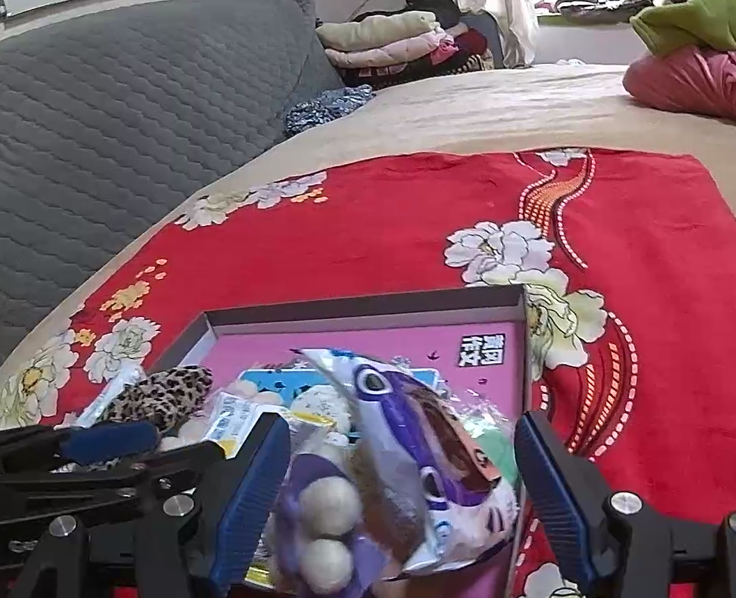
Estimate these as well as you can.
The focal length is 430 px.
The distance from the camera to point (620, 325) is 25.7 centimeters.
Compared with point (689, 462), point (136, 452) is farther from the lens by 3.5 centimeters.
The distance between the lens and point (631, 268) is 30.2 centimeters.
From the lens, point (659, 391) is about 20.6 centimeters away.
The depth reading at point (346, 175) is 63.4 centimeters.
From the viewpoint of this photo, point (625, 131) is 60.1 centimeters away.
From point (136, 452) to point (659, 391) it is 30.3 centimeters.
